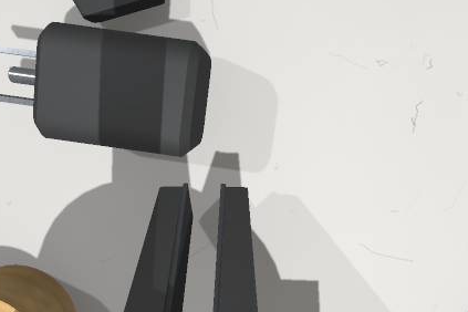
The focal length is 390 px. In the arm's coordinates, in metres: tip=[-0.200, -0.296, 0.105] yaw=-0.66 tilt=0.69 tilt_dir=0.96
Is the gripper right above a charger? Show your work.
Charger: at (114, 87)
Going straight down, the gripper lands at: (212, 189)
Offset right in the image ~ -0.021 m
Offset up in the image ~ 0.032 m
Image right, in the arm's axes = (cos(yaw), sin(yaw)) = (cos(-0.66), sin(-0.66)) = (0.790, -0.613)
Image up, in the arm's axes = (-sin(yaw), cos(yaw)) = (0.613, 0.790)
Move = offset right * image right + offset up * image up = -0.021 * (0.790, -0.613) + 0.032 * (0.613, 0.790) = (0.003, 0.038) m
New position = tip + move = (-0.200, -0.296) + (0.003, 0.038) = (-0.197, -0.258) m
Distance to move = sqrt(0.003**2 + 0.038**2) = 0.038 m
Lined up (within 0.02 m)? 0.038 >= 0.02, so no
